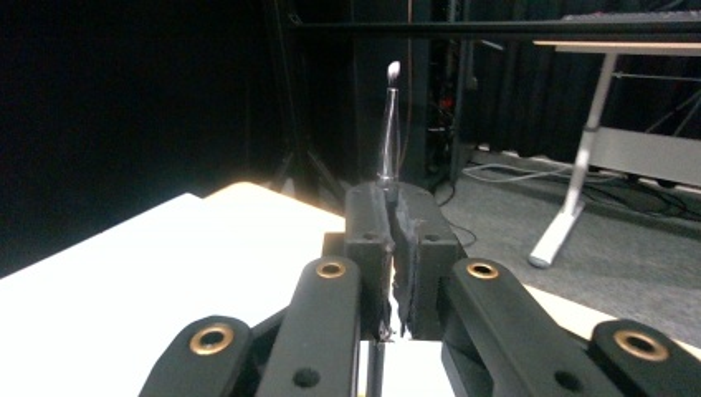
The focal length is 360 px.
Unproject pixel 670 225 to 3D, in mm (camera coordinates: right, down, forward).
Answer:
(1268, 110, 1411)

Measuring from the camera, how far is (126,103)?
98.8 cm

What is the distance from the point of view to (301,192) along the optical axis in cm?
154.7

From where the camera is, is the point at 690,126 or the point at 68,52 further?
the point at 690,126

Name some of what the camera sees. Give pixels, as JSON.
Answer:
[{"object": "thin dark pen", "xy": [389, 136]}]

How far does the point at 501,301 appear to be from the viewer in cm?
6.2

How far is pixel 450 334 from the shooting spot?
0.075m

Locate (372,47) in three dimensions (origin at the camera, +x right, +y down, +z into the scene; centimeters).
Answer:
(8.8, -57.8, 137.3)

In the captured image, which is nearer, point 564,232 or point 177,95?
point 177,95

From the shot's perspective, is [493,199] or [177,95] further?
[493,199]

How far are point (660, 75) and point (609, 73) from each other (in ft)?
1.505

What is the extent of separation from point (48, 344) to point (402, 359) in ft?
1.011

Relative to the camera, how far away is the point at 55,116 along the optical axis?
0.862 m

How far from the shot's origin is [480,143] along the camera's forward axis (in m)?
2.199

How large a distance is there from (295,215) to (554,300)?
1.074ft

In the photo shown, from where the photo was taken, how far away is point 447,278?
0.248 feet

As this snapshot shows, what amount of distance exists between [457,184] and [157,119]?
1.358 metres

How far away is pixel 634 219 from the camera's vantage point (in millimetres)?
1470
